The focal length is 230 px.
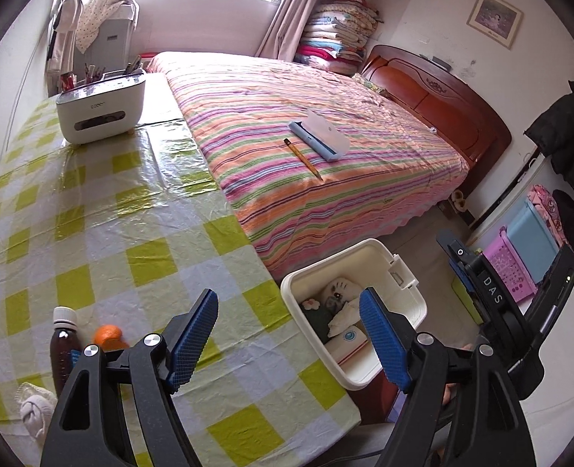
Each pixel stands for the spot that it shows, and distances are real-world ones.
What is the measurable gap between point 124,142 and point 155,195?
19.1 centimetres

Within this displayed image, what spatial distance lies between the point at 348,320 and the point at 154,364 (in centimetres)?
39.7

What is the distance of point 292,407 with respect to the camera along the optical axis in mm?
193

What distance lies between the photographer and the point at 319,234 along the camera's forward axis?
1.761 ft

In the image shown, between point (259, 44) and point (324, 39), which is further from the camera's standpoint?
point (259, 44)

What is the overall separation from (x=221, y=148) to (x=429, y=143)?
4.420 ft

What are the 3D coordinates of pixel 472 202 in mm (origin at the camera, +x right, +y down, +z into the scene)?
(1689, -286, 1608)

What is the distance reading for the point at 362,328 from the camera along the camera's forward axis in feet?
1.401

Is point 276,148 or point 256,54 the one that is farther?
point 256,54

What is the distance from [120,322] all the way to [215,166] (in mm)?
330

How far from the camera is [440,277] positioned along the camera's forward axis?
113.4 centimetres

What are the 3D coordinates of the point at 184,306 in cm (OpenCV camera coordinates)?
(-11.3, 8.0, 22.9)

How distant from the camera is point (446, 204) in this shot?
1657mm

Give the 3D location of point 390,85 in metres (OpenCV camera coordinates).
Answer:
(1.040, -1.482, 1.825)

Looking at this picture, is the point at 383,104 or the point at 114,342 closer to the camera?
the point at 114,342

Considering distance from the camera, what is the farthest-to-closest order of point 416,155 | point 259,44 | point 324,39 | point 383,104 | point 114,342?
point 259,44
point 324,39
point 383,104
point 416,155
point 114,342

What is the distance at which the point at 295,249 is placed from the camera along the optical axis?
1.688ft

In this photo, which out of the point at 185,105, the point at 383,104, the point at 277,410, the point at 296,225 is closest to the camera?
the point at 277,410

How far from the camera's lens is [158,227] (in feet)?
0.918

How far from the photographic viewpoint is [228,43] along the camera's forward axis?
195.4cm

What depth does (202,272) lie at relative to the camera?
0.262m

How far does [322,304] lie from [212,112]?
0.536 meters

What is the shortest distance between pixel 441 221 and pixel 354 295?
1596mm
